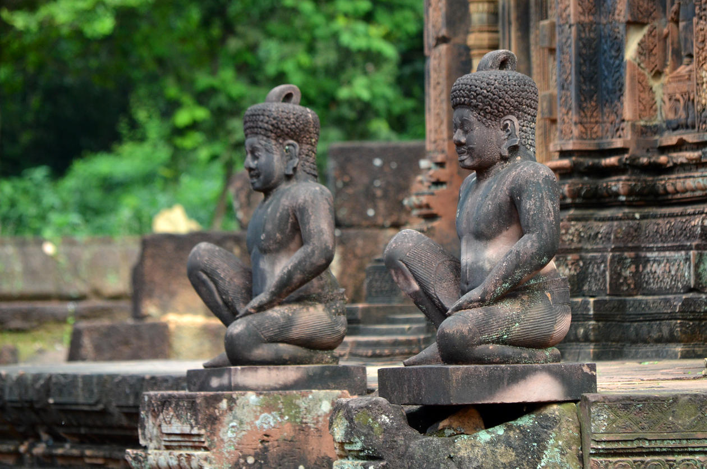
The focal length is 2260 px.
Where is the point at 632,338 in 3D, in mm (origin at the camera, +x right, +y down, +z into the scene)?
(1565, 585, 12680)

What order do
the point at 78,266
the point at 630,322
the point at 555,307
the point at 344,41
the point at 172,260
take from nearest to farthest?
the point at 555,307
the point at 630,322
the point at 172,260
the point at 78,266
the point at 344,41

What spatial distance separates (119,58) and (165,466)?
26.8 metres

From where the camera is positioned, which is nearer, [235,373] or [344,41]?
[235,373]

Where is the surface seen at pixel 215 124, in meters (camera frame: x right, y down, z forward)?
(-2.11, -1.68, 34.62)

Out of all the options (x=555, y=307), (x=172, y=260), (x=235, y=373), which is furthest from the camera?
(x=172, y=260)

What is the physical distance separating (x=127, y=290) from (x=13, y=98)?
21.3 metres

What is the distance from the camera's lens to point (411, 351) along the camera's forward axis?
1505 cm

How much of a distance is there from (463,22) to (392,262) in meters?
7.63

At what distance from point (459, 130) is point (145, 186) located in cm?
3407

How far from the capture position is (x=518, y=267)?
825 cm

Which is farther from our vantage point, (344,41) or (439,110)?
(344,41)

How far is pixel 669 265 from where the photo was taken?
1280 centimetres

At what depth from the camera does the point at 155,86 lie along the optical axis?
135ft

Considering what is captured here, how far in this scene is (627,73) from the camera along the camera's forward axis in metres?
13.5

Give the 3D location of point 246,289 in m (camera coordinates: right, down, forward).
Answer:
(-0.52, 0.27, 11.09)

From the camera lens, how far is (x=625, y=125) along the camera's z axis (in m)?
13.5

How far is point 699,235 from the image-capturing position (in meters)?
12.7

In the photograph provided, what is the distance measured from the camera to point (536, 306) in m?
8.41

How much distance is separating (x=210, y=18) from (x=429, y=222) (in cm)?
1862

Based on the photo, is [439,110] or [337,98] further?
[337,98]

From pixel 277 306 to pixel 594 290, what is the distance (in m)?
3.06

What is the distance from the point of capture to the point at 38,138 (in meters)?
47.4
